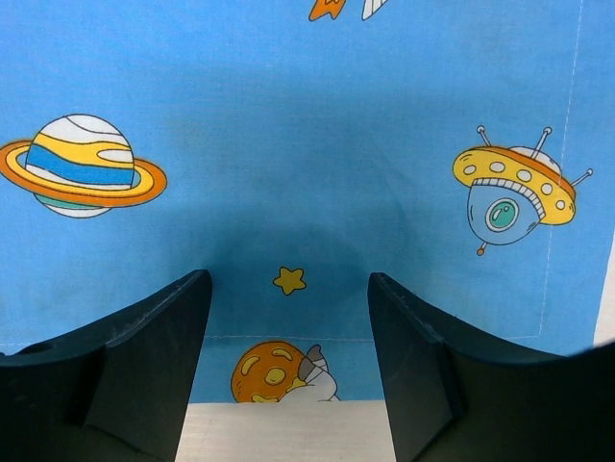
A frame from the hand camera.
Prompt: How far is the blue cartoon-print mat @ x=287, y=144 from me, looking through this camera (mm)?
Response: 139mm

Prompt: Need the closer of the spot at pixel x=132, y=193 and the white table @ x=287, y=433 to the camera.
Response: the spot at pixel x=132, y=193

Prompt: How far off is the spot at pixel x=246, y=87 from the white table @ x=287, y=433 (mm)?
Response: 146mm

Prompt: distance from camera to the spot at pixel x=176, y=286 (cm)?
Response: 12.4cm

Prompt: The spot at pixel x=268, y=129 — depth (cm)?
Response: 13.8cm

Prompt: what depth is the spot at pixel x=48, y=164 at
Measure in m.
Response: 0.135m

